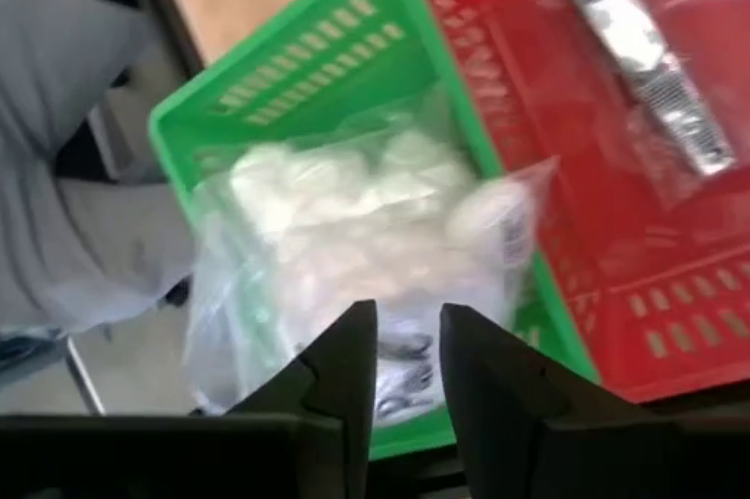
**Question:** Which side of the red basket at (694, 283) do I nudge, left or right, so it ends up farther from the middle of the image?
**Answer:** left

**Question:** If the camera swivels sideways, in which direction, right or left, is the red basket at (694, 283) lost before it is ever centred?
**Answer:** left

